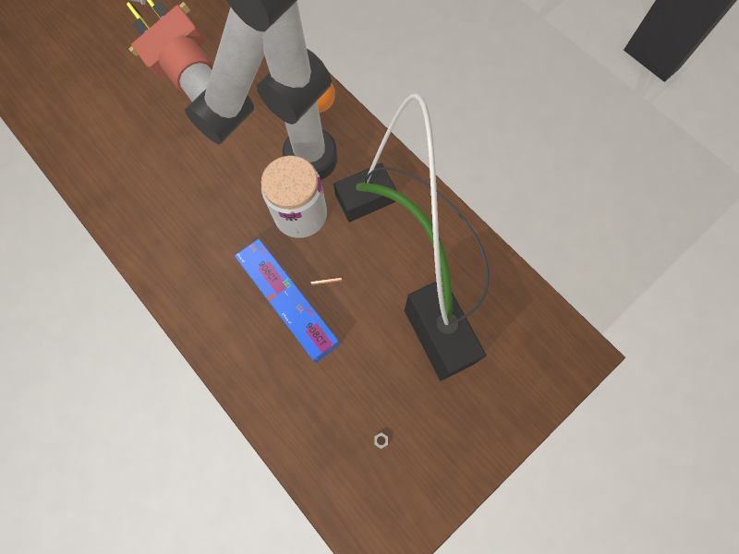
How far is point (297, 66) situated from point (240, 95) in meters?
0.111

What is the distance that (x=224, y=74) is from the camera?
2.087ft

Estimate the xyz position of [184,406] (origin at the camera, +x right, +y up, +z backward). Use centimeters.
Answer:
(-54.8, -38.4, -146.3)

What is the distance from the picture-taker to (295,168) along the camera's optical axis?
72.1 cm

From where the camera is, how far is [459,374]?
748 mm

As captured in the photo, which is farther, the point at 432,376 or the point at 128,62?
the point at 128,62

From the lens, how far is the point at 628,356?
4.899ft

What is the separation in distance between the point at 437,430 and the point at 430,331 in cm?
16.4

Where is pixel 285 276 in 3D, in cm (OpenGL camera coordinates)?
(-12.8, 0.1, -75.8)

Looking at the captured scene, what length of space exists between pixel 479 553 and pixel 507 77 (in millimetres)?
1563

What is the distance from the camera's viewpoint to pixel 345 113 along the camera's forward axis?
0.889 metres

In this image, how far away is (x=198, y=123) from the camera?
0.744 m

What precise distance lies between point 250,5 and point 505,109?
1427 mm

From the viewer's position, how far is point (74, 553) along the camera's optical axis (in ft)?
4.424

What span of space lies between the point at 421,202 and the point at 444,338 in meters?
0.270

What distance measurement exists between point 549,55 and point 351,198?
4.704 feet

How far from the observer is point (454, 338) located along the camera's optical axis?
662mm

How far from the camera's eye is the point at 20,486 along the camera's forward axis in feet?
4.598

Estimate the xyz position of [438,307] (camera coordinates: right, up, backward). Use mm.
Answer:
(94, -42, -675)

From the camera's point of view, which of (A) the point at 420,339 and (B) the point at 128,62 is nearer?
(A) the point at 420,339
